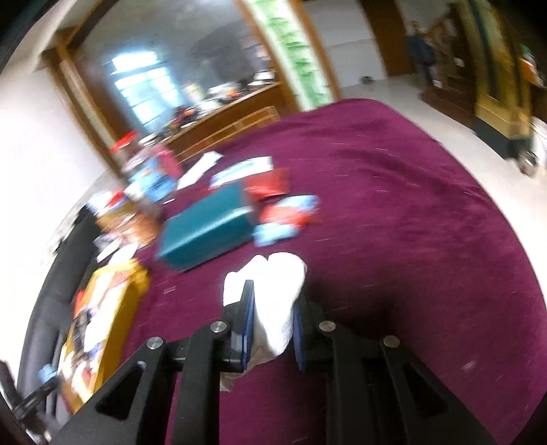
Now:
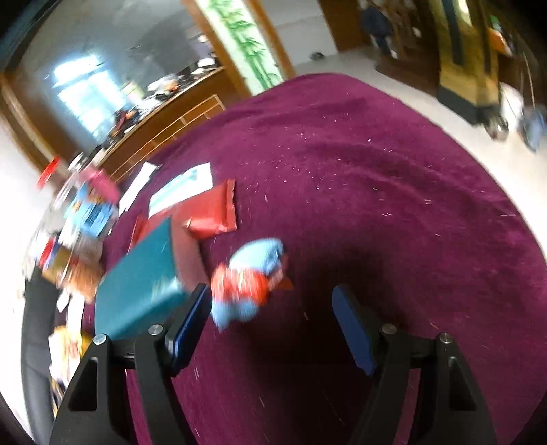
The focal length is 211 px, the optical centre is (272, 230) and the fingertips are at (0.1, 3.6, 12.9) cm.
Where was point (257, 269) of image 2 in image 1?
[300, 208]
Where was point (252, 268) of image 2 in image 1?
[295, 207]
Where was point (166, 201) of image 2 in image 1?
[227, 178]
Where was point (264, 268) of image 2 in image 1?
[304, 208]
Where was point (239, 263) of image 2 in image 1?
[286, 204]
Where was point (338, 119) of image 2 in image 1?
[363, 134]
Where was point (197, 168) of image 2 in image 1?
[254, 159]
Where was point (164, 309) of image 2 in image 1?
[228, 227]
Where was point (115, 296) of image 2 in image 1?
[186, 223]
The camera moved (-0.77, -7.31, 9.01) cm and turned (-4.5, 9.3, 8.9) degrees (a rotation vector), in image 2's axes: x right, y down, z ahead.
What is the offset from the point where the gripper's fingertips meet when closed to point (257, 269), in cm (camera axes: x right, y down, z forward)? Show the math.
Match in image 1: (300, 208)
Lens distortion: small
Corrected for the turn = (300, 208) rotated by (4.5, -9.3, -8.9) degrees = (261, 190)
Parallax in y = 190 - 269 = -79 px
Pixels from centre = 190 - 230 = -40 px
Depth = (focal length * move down - pixels from centre * move ahead) / parallax = (211 * (-7.31) - (-40) * 9.01) / (-79) = (-1542.41 - (-360.4)) / (-79) = -1182.01 / (-79) = 15.0 cm
Right of the camera = (x - centre x) * depth / focal length = (257 - 272) * 15.0 / 211 = -1.1 cm
Down from the camera = (y - centre y) * depth / focal length = (269 - 230) * 15.0 / 211 = 2.8 cm
From the fingertips = (right, down, depth) - fingertips = (-1.1, 2.8, 15.0) - (0.1, 3.6, 12.9) = (-1.2, -0.8, 2.1) cm
Between the fingers? no
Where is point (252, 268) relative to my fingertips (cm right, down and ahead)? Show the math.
Match in image 1: (295, 207)
Lens distortion: small
Corrected for the turn = (295, 207) rotated by (4.5, -9.3, -8.9) degrees = (256, 190)
Parallax in y = 190 - 268 = -78 px
Pixels from centre = 190 - 230 = -40 px
Depth = (focal length * move down - pixels from centre * move ahead) / parallax = (211 * (-7.31) - (-40) * 9.01) / (-78) = (-1542.41 - (-360.4)) / (-78) = -1182.01 / (-78) = 15.2 cm
Right of the camera = (x - centre x) * depth / focal length = (252 - 272) * 15.2 / 211 = -1.4 cm
Down from the camera = (y - centre y) * depth / focal length = (268 - 230) * 15.2 / 211 = 2.7 cm
From the fingertips = (right, down, depth) - fingertips = (-1.4, 2.7, 15.2) - (0.1, 3.6, 12.9) = (-1.5, -0.9, 2.3) cm
Between the fingers? no
